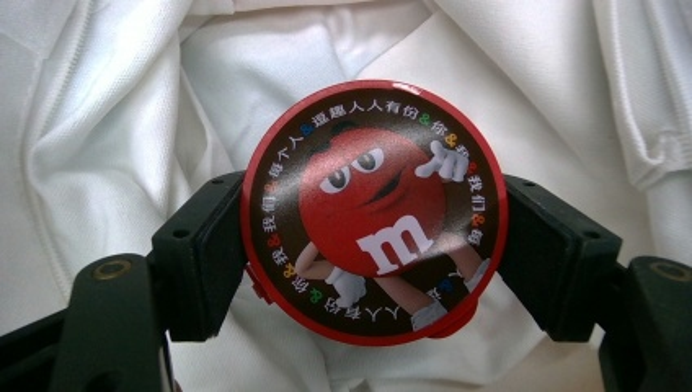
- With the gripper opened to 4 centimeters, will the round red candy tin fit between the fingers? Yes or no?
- No.
